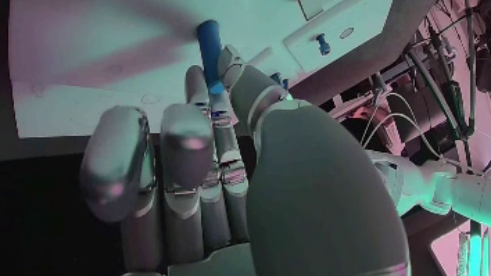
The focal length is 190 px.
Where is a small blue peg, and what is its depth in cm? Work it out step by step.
Pixel: (207, 38)
Endpoints: (206, 21), (216, 93)
Apparent span = √((216 − 206)² + (93 − 21)²) = 73 px
True span ≈ 4.7 cm
Depth = focal length × true span ÷ apparent span = 190 × 4.7 ÷ 73 = 12.2 cm
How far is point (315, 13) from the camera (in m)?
0.147
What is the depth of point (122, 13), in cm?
8.9
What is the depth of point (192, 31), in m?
0.136
